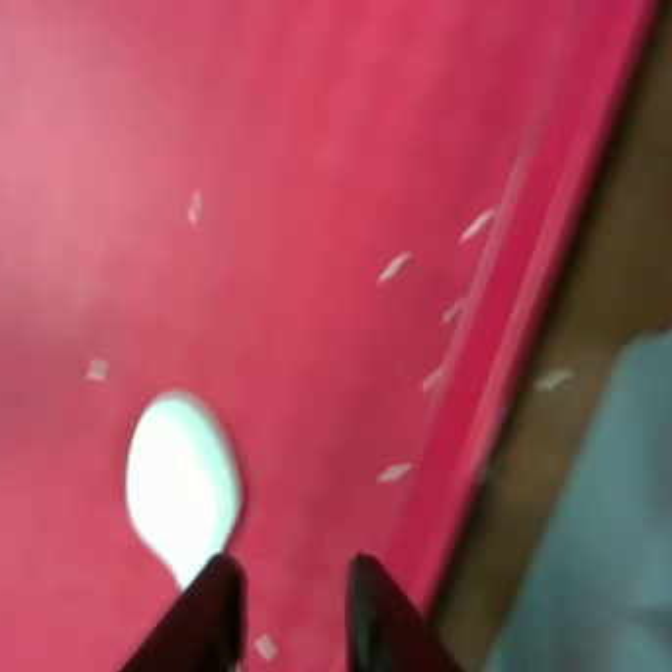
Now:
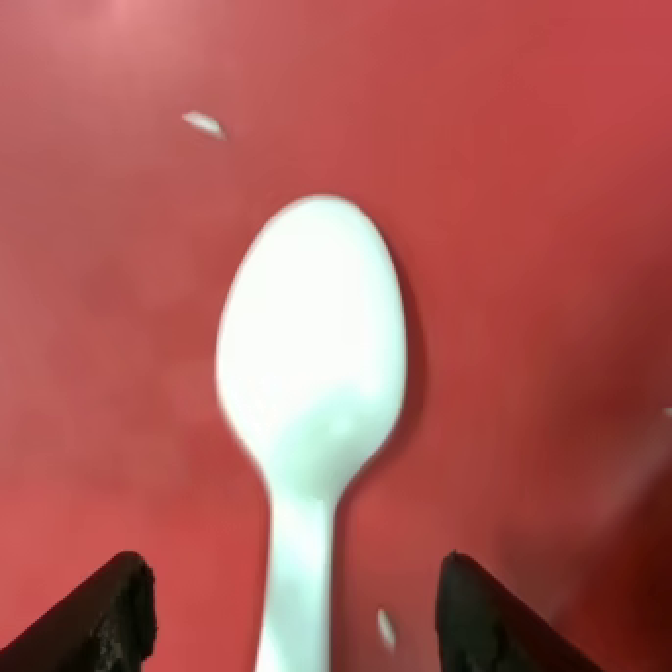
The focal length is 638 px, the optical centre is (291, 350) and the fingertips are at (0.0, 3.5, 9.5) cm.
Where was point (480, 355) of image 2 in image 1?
[275, 464]
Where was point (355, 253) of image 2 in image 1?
[199, 419]
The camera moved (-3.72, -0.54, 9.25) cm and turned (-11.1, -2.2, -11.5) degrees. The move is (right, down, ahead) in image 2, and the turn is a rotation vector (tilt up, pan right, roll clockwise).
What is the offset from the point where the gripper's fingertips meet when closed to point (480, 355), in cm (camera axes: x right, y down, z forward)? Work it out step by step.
Match in image 1: (275, 464)
Lens distortion: small
With the camera's turn undone = (275, 464) rotated by (11.1, 2.2, 11.5) degrees = (290, 337)
Shift in x = 290 - 480 = -190 px
Pixels from centre = 290 - 291 = -1 px
Depth = (focal length * move right - pixels from centre * move ahead) / shift = (638 * (-3.72) - (-1) * 9.25) / (-190) = (-2373.36 - (-9.25)) / (-190) = -2364.11 / (-190) = 12.4 cm
Right of the camera = (x - centre x) * depth / focal length = (480 - 291) * 12.4 / 638 = 3.7 cm
Down from the camera = (y - centre y) * depth / focal length = (355 - 350) * 12.4 / 638 = 0.1 cm
Offset = (right, down, depth) - fingertips = (3.7, 0.1, 12.4) - (0.0, 3.5, 9.5) = (3.7, -3.4, 2.9) cm
Would the fingertips close on that exact spot? no
